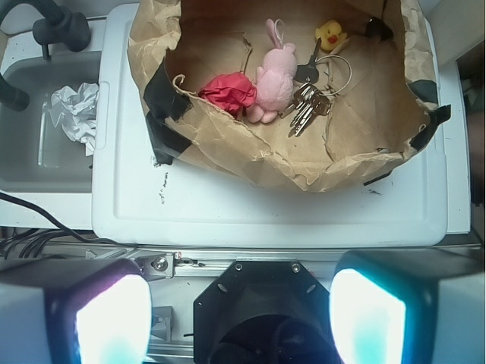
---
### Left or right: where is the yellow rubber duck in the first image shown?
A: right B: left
A

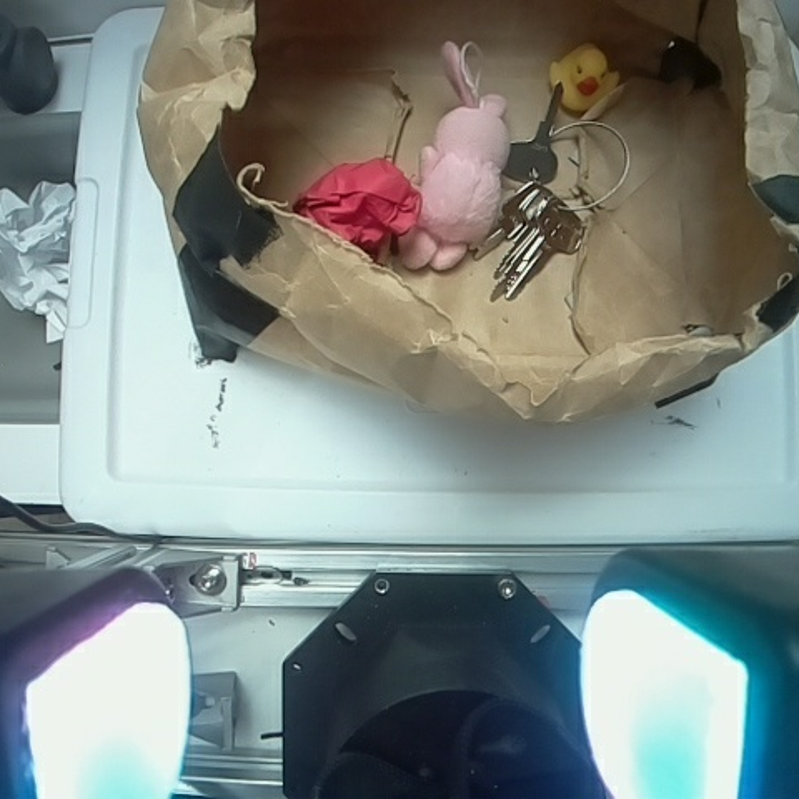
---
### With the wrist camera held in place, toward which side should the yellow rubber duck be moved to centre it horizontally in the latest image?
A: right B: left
B

